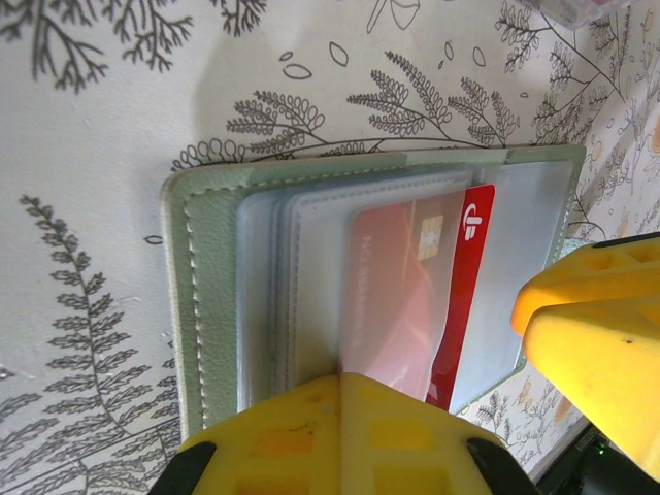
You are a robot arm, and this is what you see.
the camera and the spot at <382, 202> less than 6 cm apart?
no
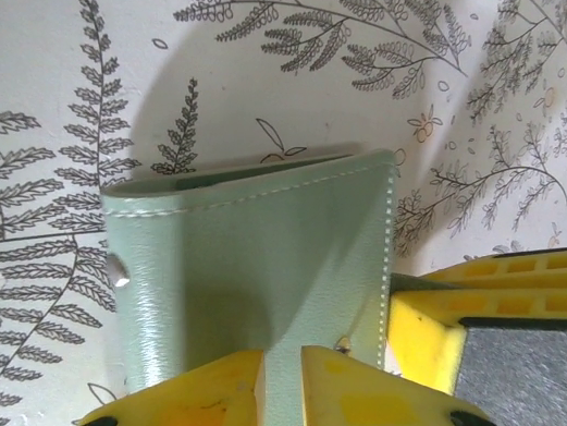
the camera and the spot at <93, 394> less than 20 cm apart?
yes
